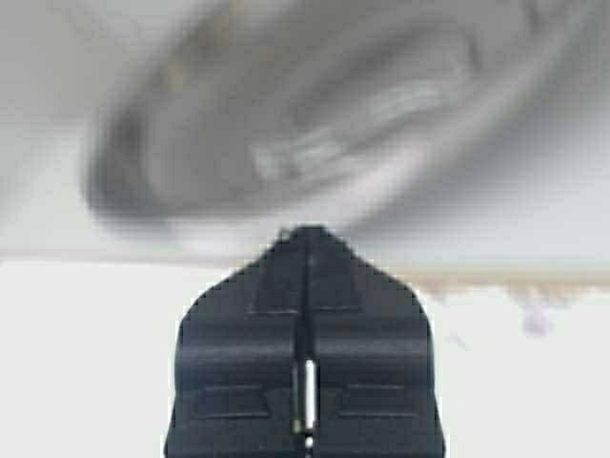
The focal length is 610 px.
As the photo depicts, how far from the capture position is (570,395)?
0.475 m

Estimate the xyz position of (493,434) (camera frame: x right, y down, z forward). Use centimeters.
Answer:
(12.8, 17.4, 48.7)

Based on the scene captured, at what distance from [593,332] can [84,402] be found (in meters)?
0.617

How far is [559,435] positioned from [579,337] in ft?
0.276

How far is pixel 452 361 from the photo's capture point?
54.7 centimetres

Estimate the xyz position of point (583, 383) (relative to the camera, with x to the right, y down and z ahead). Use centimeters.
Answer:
(19.7, 13.1, 47.7)

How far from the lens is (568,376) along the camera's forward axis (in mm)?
487

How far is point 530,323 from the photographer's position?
52.6 cm

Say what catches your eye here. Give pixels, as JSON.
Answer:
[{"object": "bowl", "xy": [315, 124]}]

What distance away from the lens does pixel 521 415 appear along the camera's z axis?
1.592 ft

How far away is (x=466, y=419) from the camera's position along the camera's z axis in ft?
1.661

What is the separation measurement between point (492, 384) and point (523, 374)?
0.090ft

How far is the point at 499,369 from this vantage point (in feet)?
1.701

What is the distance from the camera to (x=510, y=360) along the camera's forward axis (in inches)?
20.43
